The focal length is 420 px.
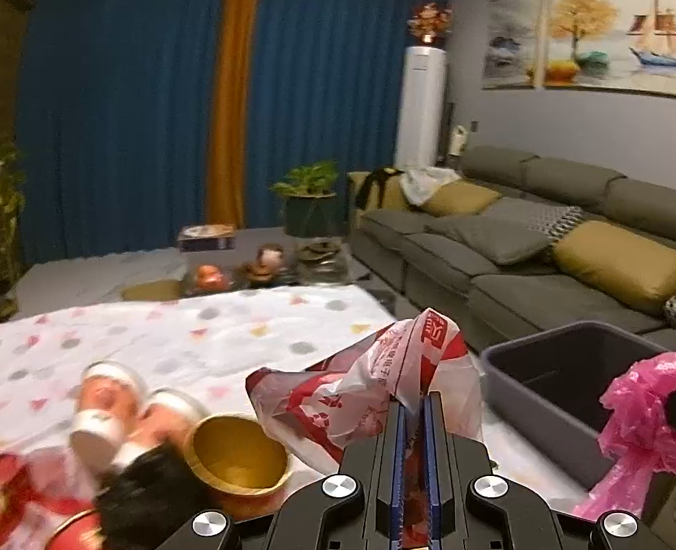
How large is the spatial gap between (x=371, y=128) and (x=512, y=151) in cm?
128.1

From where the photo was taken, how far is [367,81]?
319.7 centimetres

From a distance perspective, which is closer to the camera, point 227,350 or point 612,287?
point 227,350

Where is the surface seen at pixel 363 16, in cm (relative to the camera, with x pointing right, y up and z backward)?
(11.5, 213.4, -298.4)

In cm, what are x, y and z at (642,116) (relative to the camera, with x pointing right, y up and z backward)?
(151.6, 87.2, -161.9)

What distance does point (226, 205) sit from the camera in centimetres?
314.0

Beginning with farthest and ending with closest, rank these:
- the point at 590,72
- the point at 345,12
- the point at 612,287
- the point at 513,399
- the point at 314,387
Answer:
the point at 345,12 > the point at 590,72 > the point at 612,287 > the point at 513,399 > the point at 314,387

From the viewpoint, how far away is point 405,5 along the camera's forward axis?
3027 mm

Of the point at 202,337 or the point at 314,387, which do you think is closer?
the point at 314,387

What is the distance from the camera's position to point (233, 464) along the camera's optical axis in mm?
258

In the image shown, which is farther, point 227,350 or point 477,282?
point 477,282

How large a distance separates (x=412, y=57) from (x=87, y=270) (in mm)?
2933

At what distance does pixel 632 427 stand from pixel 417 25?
11.692ft

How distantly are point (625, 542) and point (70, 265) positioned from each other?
338.8cm

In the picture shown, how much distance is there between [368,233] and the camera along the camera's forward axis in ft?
8.603

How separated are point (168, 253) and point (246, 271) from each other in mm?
1885

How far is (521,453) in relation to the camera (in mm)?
326

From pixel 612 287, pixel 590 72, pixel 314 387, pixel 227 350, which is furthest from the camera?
pixel 590 72

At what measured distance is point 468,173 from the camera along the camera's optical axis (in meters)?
2.804

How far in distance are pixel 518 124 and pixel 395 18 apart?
4.831ft

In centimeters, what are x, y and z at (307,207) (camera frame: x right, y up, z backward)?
(-10.4, 22.2, -138.1)

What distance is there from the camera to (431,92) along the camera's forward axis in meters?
3.048

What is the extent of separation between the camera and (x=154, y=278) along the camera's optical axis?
248.5 cm
